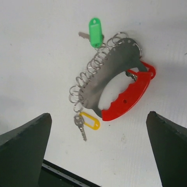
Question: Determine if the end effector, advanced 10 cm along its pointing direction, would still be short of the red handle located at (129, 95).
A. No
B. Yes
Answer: A

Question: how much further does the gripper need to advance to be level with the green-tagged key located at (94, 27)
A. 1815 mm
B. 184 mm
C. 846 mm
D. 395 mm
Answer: B

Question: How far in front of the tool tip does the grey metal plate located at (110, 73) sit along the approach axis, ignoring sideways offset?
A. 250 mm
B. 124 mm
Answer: B

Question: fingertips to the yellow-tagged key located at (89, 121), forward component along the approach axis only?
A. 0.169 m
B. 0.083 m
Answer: B

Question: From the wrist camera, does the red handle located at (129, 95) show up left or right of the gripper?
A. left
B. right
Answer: B

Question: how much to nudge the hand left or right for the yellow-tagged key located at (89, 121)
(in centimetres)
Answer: left 1.8 cm

